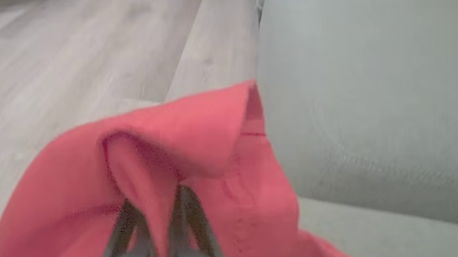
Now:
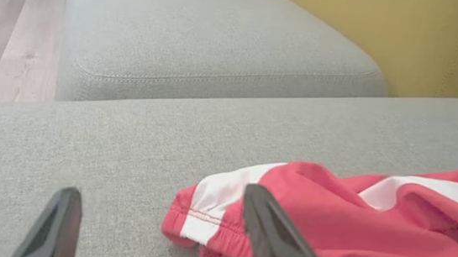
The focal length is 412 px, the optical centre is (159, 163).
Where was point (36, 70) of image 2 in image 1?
[215, 81]
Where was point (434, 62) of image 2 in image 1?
out of view
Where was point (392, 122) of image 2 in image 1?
out of view
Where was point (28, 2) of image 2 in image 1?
out of view
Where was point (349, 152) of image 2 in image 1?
out of view
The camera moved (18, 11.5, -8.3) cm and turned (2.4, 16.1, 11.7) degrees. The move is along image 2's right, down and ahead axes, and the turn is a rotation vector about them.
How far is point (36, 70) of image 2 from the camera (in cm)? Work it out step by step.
In image 1: (215, 81)
Lens distortion: small
Corrected for the turn = (215, 81) rotated by (-2.4, -16.1, -11.7) degrees = (83, 101)
Disparity in x = 83 - 36 = 47 px
Pixels from centre = 83 - 159 = -76 px
Depth = (focal length × move right - pixels from centre × move ahead) / disparity = (412 × 18 - (-76) × (-8.3)) / 47 = (7416 - 630.8) / 47 = 6785.2 / 47 = 144.4 cm
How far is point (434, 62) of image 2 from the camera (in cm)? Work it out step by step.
In image 1: out of view, so can't triangulate
Depth by eye ≈ 67.1 cm
